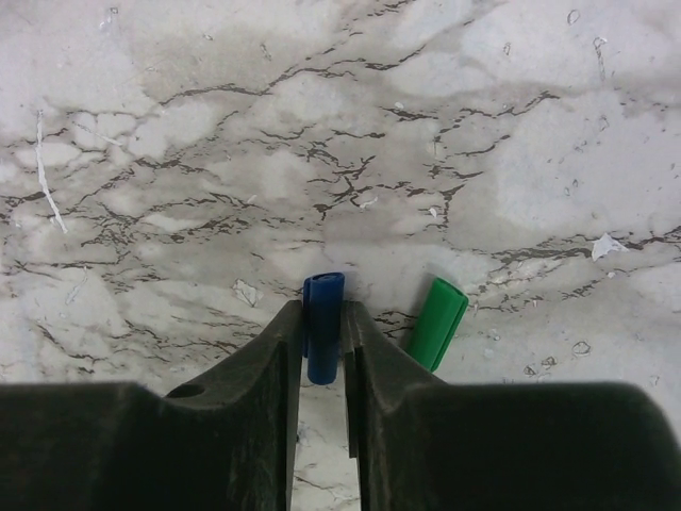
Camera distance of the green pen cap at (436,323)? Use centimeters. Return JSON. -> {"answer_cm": 14}
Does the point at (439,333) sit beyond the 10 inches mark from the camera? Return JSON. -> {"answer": false}
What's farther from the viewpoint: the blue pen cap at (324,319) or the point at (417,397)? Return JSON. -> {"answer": "blue pen cap at (324,319)"}
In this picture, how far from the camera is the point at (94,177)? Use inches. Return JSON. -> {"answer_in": 6}
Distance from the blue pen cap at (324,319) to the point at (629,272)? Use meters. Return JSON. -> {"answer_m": 0.10}
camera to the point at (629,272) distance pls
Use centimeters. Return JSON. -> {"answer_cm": 14}
